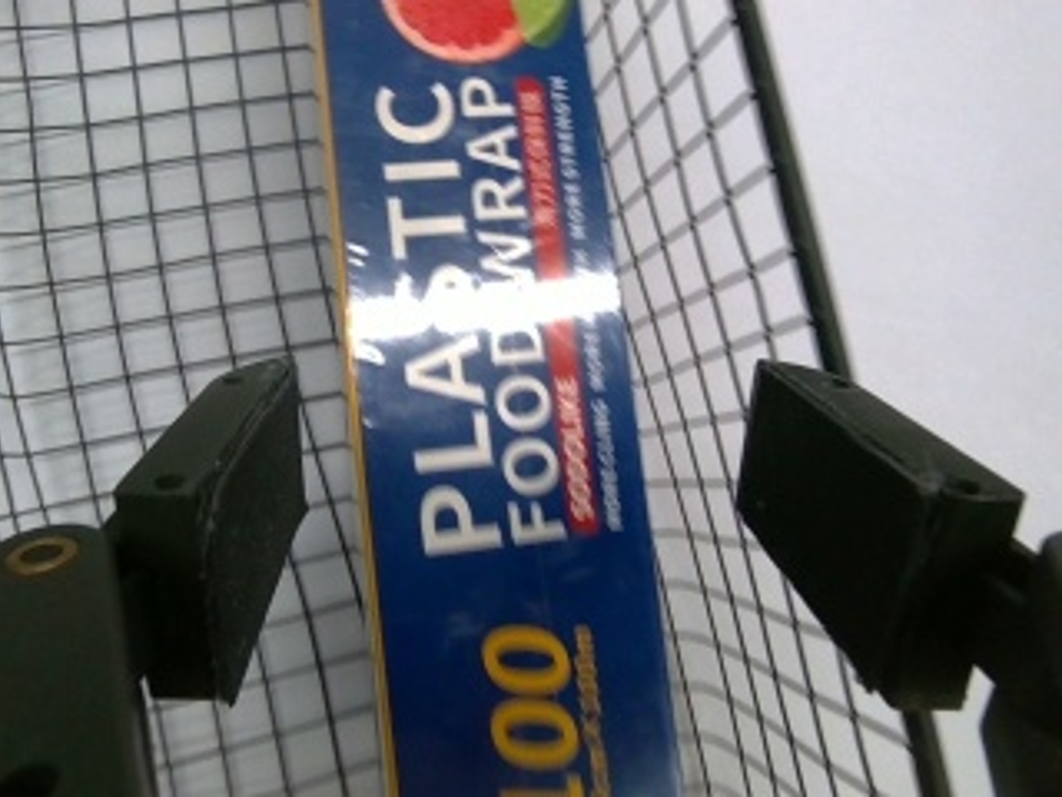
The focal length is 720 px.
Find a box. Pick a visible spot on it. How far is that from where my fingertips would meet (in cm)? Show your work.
Where the fingertips would meet: at (516, 411), depth ≈ 11.2 cm
Box: at (512, 569), depth ≈ 12.6 cm
Ahead = object depth - fingertip depth = 12.6 - 11.2 = 1.4 cm
Right of the fingertips ≈ 0.1 cm
Down from the fingertips ≈ 2.8 cm
Total distance = √(ahead² + right² + down²) = √(1.4² + 0.1² + 2.8²) = 3.1 cm
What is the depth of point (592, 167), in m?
0.136
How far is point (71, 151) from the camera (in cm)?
18.5
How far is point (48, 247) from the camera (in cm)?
18.2
